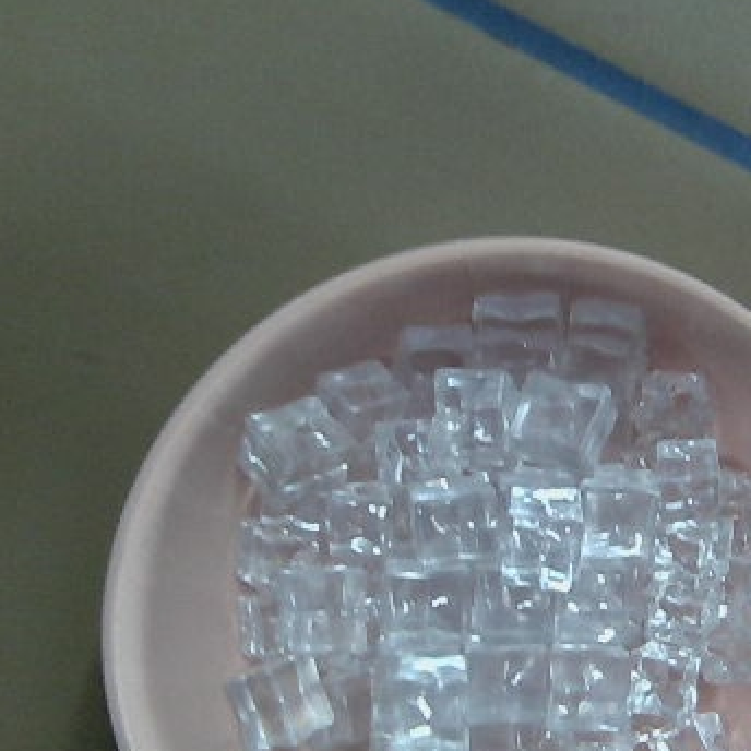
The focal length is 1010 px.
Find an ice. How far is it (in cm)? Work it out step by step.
Pixel: (280, 706)
Endpoints: (236, 719), (323, 690)
Size in the image = √((323 − 236)² + (719 − 690)²) = 92 px
Actual size ≈ 2.7 cm
Distance = focal length × actual size ÷ size in the image = 1010 × 2.7 ÷ 92 = 29.6 cm
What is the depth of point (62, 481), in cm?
34.7
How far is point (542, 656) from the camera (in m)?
0.306
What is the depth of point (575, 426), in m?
0.297
